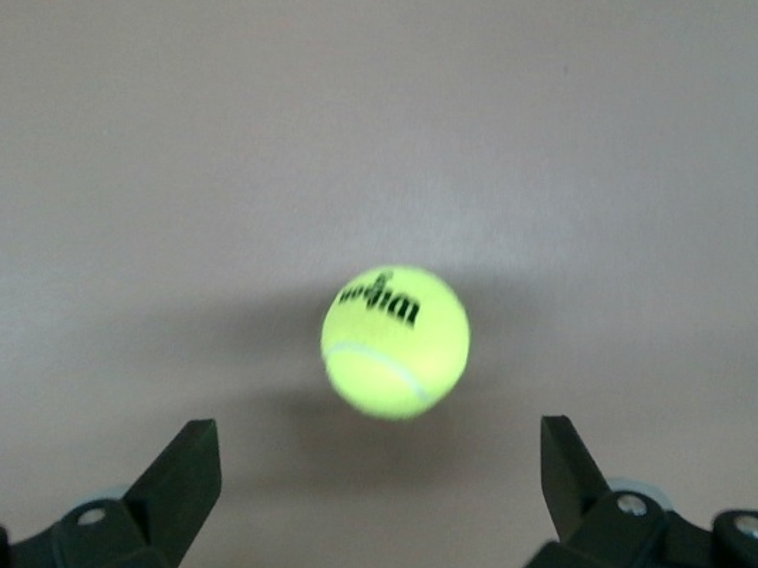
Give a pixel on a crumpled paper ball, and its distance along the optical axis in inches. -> No crumpled paper ball in view
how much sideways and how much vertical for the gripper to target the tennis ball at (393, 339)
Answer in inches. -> Right 0.0 inches; up 0.2 inches
